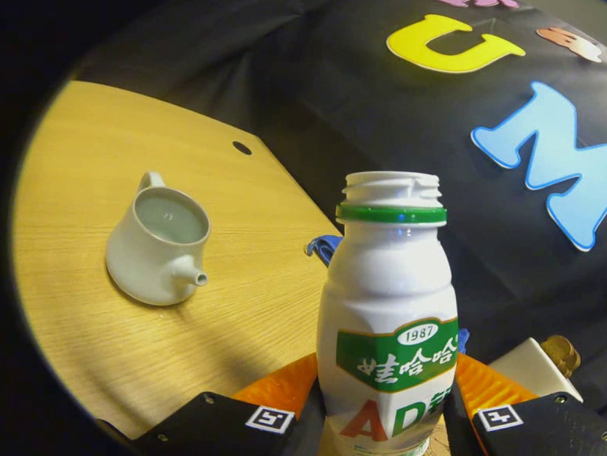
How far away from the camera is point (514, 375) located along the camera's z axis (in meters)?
0.234

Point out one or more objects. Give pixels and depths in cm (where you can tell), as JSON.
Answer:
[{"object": "bottle", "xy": [387, 323], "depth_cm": 6.4}, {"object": "table", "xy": [84, 323]}]

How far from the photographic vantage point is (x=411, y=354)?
0.062m

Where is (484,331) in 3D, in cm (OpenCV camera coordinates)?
(35.7, 24.7, 37.2)

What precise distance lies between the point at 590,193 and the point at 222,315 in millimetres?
657

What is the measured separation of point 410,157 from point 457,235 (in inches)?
8.02

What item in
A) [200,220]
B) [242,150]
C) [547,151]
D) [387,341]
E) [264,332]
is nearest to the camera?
[387,341]

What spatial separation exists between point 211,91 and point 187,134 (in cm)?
23.1

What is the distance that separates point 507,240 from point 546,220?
0.099 m

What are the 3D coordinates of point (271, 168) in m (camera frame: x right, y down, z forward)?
(-0.088, -0.165, 0.615)

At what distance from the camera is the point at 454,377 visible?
76 millimetres

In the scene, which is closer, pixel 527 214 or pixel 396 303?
pixel 396 303

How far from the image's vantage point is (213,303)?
224 millimetres

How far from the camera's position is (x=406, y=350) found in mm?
62

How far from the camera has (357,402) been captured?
0.069 meters

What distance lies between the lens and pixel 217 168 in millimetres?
461

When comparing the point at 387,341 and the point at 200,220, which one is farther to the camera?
the point at 200,220

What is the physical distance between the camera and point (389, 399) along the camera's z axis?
63 mm
